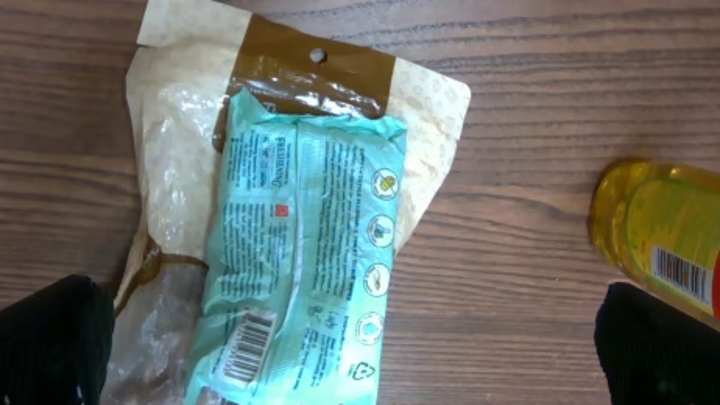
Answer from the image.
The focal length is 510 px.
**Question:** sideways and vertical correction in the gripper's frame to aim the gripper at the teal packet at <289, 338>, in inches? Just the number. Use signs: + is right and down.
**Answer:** (-0.9, 3.5)

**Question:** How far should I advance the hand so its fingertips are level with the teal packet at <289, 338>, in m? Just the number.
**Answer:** 0.071

